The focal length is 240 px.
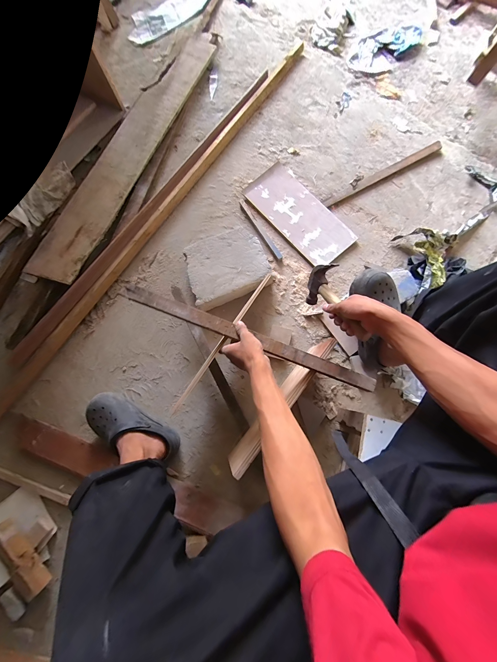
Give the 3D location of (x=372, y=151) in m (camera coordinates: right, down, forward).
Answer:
(0.456, -0.663, 0.901)

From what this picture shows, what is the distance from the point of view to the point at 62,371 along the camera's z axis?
0.765 meters

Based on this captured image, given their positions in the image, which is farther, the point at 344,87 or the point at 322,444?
the point at 344,87

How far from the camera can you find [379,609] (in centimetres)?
19.6

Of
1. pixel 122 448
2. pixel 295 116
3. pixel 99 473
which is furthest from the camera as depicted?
pixel 295 116

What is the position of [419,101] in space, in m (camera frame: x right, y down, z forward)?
(0.693, -0.932, 0.990)

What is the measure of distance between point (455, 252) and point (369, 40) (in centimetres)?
102.4

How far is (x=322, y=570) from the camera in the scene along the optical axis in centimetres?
22.4

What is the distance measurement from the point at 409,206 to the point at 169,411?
3.412ft

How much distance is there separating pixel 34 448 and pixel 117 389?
0.267m

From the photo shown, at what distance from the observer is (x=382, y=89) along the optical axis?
100.3 cm

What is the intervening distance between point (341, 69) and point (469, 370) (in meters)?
1.338

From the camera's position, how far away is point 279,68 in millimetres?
999

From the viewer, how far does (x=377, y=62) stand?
3.365 ft

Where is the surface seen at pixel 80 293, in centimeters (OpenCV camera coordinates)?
(-54.0, -12.0, 78.4)

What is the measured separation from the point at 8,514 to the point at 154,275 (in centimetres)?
76.7

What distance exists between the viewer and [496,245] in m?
0.801

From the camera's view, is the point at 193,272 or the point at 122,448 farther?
the point at 193,272

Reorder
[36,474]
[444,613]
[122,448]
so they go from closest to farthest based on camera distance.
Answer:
[444,613], [122,448], [36,474]

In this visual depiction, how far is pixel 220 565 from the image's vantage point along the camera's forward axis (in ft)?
0.936

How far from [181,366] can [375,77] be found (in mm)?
1400

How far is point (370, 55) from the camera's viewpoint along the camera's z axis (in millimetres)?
1028

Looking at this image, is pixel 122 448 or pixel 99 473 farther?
pixel 122 448
